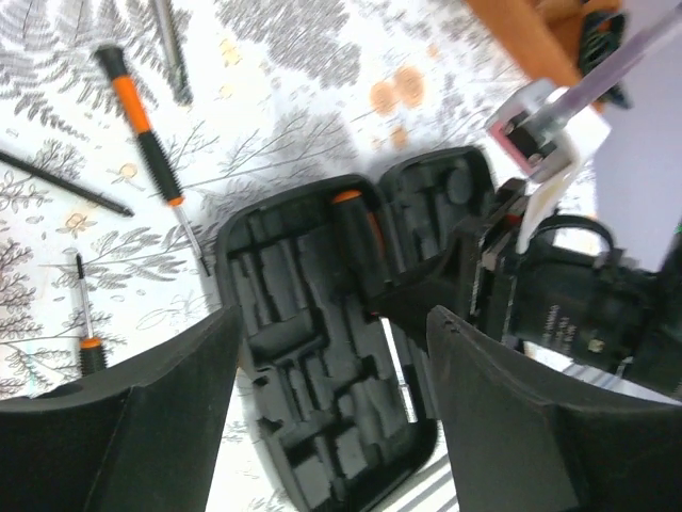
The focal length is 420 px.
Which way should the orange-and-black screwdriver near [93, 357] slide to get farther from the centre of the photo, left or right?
left
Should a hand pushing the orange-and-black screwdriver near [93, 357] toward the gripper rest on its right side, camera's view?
no
